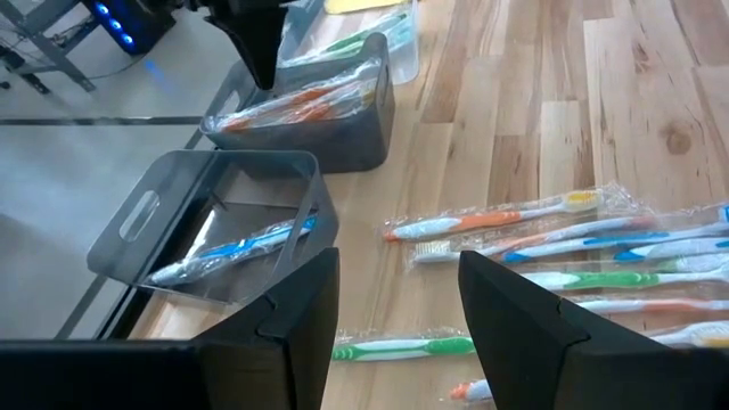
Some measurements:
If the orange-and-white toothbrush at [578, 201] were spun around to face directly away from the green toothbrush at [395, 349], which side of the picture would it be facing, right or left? right
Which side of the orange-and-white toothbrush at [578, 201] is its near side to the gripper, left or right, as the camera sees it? left
